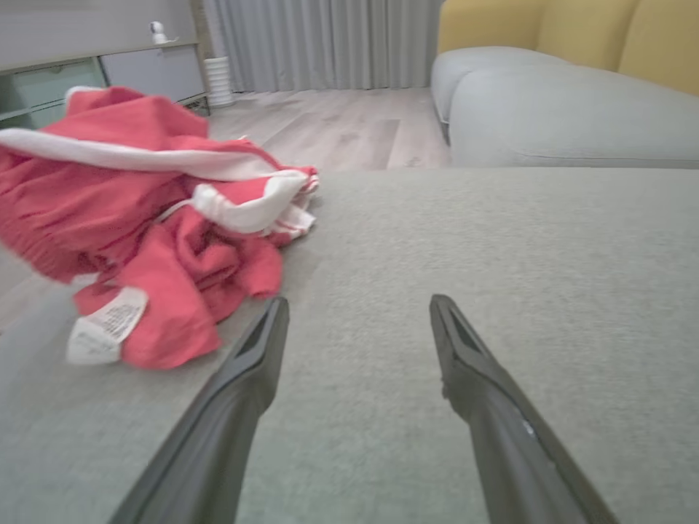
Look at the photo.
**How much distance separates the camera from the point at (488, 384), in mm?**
Roughly 71 millimeters

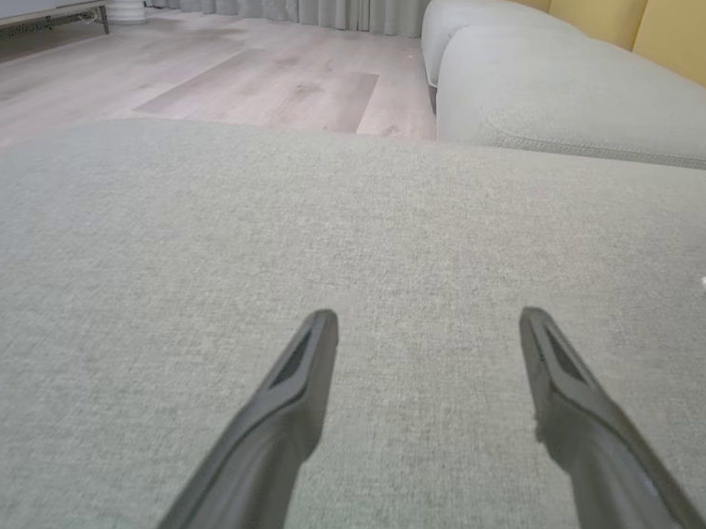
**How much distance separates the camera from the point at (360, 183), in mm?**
Roughly 320 millimeters

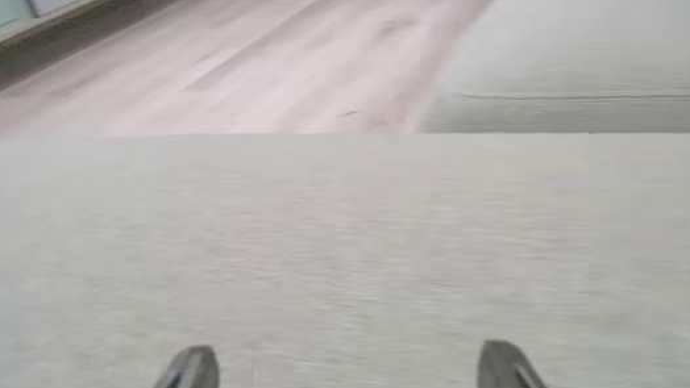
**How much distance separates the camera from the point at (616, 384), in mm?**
Roughly 176 millimeters

